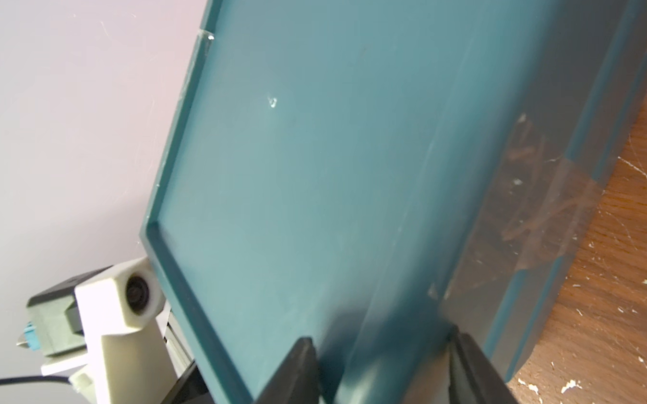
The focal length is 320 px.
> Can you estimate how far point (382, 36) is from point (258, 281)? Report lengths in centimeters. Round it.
~9 cm
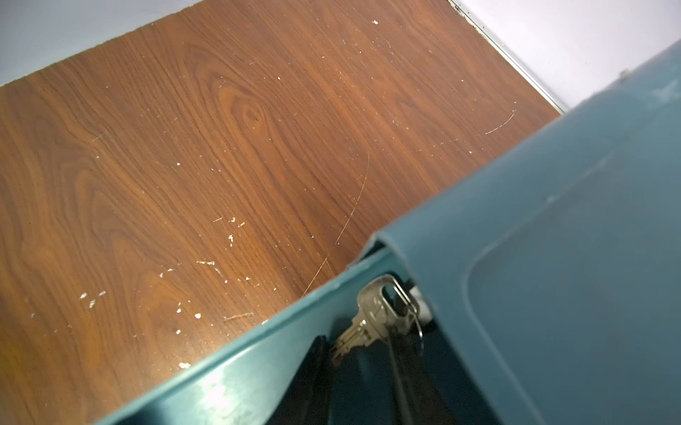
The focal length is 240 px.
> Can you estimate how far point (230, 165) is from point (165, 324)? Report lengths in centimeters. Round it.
~17 cm
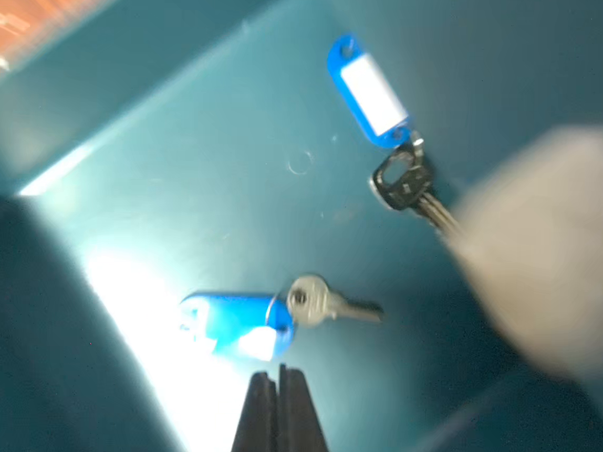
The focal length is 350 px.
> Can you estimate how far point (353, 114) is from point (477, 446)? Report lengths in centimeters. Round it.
~13 cm
